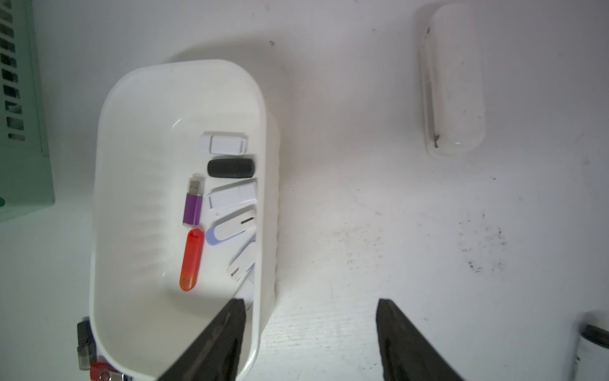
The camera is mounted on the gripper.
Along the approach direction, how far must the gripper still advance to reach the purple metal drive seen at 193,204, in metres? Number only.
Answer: 0.139
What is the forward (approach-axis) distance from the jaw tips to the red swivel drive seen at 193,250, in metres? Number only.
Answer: 0.116
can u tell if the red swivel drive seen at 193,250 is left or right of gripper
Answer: left
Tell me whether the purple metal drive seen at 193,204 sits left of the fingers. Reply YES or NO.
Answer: YES
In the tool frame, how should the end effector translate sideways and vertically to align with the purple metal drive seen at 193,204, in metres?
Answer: left: 0.122, then down: 0.030
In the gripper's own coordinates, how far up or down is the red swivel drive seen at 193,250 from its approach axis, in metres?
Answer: down: 0.070
